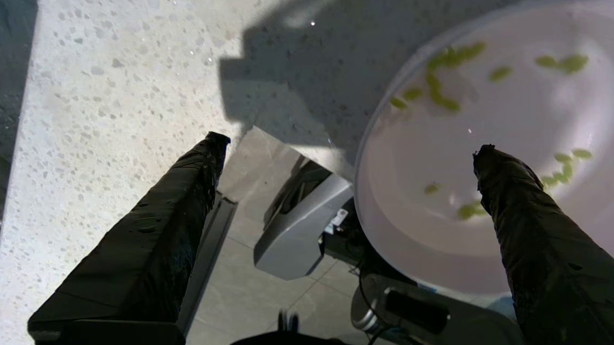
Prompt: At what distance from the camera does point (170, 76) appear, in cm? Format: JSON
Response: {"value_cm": 16.3}

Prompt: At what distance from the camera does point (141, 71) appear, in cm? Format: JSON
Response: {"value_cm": 16.3}

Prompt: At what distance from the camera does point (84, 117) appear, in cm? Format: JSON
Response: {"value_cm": 17.7}

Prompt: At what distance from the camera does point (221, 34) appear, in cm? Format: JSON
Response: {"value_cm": 15.1}

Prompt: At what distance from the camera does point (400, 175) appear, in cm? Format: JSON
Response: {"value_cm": 17.5}

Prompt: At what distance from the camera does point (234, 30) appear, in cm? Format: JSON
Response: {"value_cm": 15.0}

